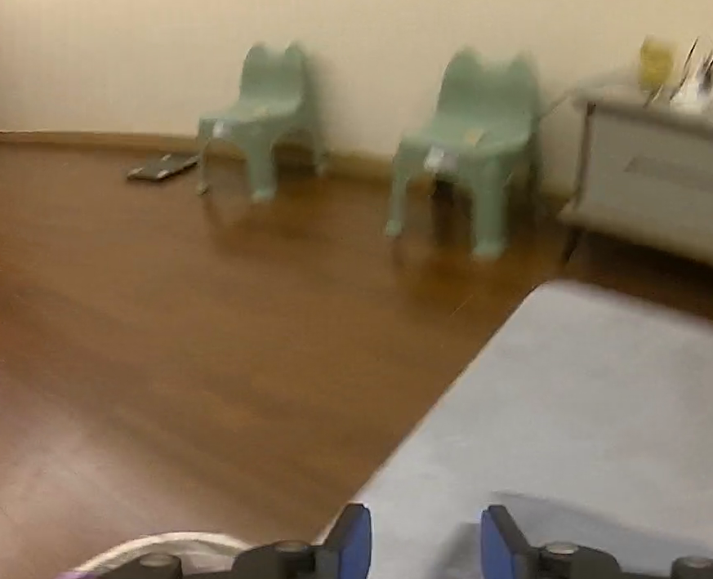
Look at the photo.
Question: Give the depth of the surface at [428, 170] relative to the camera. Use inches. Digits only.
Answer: 59.5

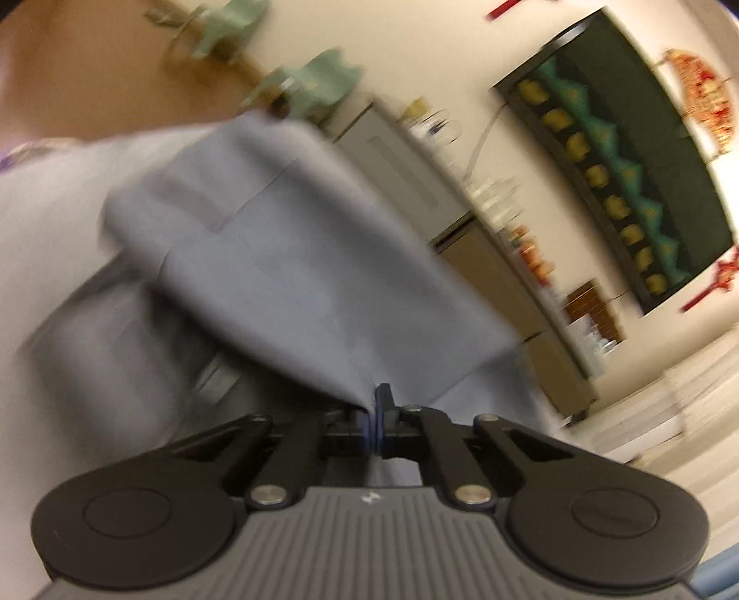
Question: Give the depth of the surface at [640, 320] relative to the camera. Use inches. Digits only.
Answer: 62.2

